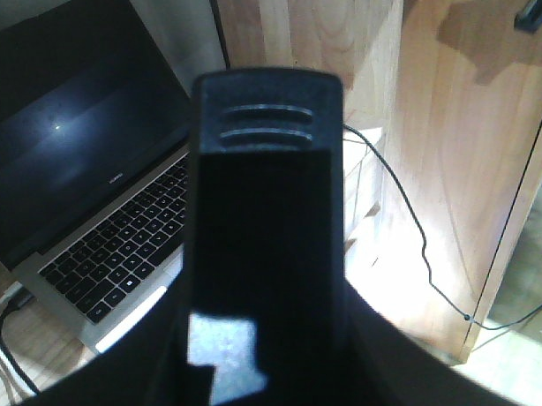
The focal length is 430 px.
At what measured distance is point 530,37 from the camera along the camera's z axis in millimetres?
563

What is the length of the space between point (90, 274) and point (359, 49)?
0.435 m

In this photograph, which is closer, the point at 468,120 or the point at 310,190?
the point at 310,190

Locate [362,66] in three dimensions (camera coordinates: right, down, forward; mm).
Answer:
(125, -187, 597)

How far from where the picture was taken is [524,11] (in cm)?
40.3

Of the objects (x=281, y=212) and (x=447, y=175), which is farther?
(x=447, y=175)

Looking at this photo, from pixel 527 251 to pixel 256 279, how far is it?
1.541m

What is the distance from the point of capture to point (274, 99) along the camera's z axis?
97mm

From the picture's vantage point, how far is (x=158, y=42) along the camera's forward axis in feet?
2.291

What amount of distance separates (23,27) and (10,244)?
0.245m

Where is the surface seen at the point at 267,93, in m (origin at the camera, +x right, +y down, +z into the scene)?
(-0.001, -0.025, 0.097)

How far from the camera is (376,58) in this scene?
0.576 m

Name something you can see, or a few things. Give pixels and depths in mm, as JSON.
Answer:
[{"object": "stapler", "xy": [265, 206], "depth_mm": 93}, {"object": "wooden side panel", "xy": [467, 169], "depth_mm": 763}, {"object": "laptop", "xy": [84, 169], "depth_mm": 535}]

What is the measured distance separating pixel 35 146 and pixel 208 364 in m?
0.490

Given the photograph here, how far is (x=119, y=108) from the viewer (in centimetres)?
55.7

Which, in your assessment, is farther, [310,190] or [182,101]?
[182,101]

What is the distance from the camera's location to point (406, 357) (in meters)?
0.075

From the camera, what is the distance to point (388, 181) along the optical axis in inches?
29.37
